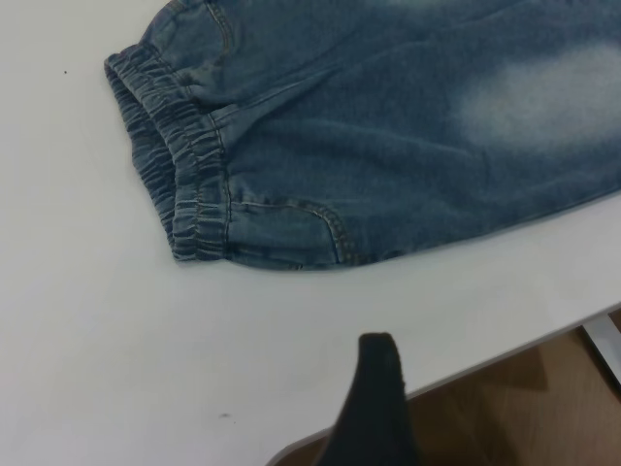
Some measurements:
Q: 0.05 m of clearance, enough for the waistband? Yes or no?
A: No
